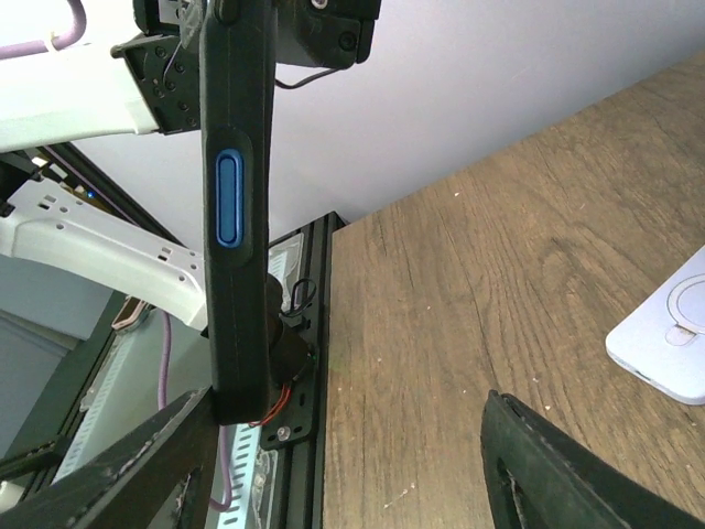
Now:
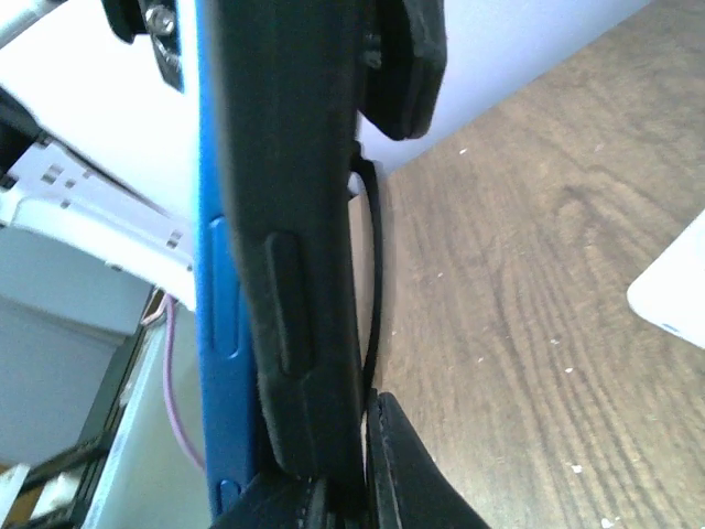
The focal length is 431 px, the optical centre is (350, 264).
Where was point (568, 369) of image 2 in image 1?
[548, 406]
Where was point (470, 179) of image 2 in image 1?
[463, 220]
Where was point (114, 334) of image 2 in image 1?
[66, 337]
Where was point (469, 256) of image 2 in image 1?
[458, 292]
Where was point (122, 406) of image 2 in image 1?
[82, 411]
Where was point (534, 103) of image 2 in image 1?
[526, 158]
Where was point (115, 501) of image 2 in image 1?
hidden
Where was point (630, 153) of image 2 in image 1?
[611, 215]
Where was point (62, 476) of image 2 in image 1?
[5, 484]
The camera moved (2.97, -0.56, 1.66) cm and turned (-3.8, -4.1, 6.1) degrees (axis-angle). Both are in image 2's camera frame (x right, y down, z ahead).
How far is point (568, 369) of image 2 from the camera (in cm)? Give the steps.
In image 1: (548, 406)
Lens distortion: small
With the camera's turn undone = (548, 406) rotated by (3.8, 4.1, -6.1) degrees = (596, 356)
Parallax in x = 596 - 568 = 28 px
Pixels from centre = 596 - 350 = 246 px
Depth = (focal length × move right - pixels from centre × move ahead) / parallax = (431 × 2.97 - 246 × 1.66) / 28 = (1280.07 - 408.36) / 28 = 871.71 / 28 = 31.1 cm
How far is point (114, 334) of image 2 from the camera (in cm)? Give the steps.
In image 1: (66, 337)
Lens distortion: small
With the camera's turn undone = (66, 337) rotated by (3.8, 4.1, -6.1) degrees = (118, 332)
Parallax in x = 118 - 114 = 4 px, too small to triangulate
Estimated depth ≈ 327.7 cm
